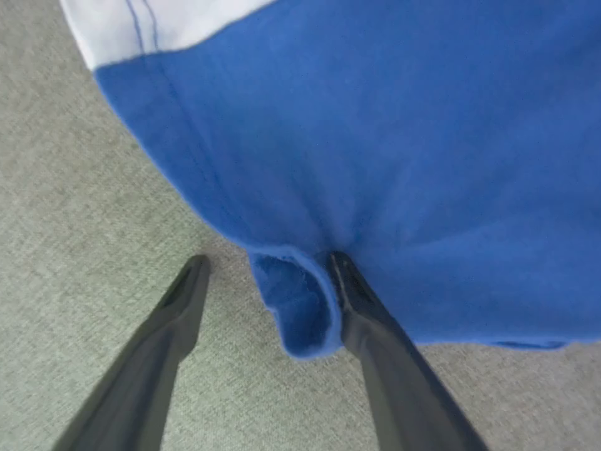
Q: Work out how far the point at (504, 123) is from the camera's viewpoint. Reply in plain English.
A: Somewhere near 3.6 inches.
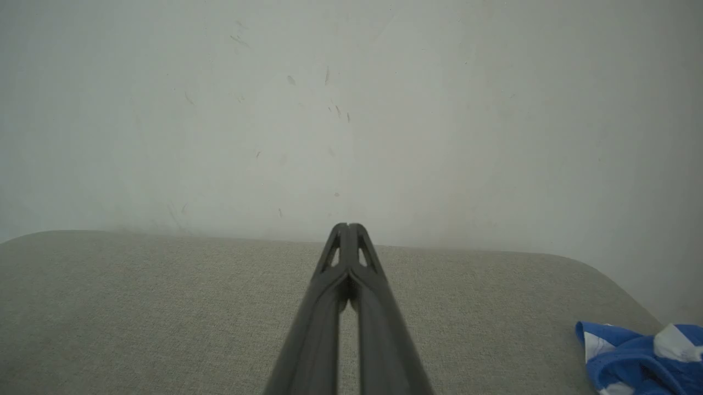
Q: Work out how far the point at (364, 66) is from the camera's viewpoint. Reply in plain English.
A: Somewhere near 17.3 inches.
